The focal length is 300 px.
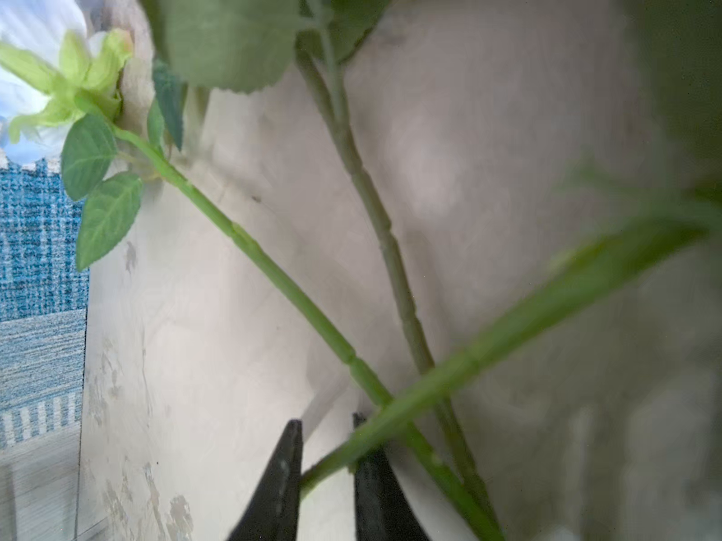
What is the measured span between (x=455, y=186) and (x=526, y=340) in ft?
0.12

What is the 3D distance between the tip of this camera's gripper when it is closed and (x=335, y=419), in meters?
0.01

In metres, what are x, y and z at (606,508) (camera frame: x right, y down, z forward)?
(0.049, 0.045, 0.067)

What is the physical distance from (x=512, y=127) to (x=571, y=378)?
4.9 cm

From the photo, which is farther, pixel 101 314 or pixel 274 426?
pixel 101 314

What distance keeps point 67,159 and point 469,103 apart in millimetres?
196

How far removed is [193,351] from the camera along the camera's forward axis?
152 mm

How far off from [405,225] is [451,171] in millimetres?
16

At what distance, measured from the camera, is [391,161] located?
8.0cm

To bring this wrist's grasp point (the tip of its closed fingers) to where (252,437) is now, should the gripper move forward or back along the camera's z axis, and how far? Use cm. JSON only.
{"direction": "forward", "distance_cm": 3.9}

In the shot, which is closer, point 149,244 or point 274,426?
point 274,426

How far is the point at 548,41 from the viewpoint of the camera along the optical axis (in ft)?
0.20

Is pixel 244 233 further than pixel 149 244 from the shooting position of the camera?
No

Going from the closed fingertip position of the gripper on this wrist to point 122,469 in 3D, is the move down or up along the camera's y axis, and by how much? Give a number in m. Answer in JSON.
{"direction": "down", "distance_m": 0.121}

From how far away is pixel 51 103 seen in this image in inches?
5.36

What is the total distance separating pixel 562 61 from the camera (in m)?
0.06

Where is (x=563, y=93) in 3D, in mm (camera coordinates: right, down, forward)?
(37, -31, 60)

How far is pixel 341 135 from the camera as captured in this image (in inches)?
3.36

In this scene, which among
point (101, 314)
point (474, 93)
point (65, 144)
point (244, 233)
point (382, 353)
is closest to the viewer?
point (474, 93)

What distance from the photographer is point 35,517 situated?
423 millimetres

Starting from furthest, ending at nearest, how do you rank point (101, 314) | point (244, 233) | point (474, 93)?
point (101, 314), point (244, 233), point (474, 93)

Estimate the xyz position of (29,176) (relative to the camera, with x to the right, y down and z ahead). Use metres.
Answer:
(-0.239, -0.063, 0.194)

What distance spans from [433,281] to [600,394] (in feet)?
0.12

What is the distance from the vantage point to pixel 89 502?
365 millimetres

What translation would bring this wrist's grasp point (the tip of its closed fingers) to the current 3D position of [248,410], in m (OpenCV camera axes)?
(-0.040, 0.009, 0.038)

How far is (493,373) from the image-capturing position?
0.07 meters
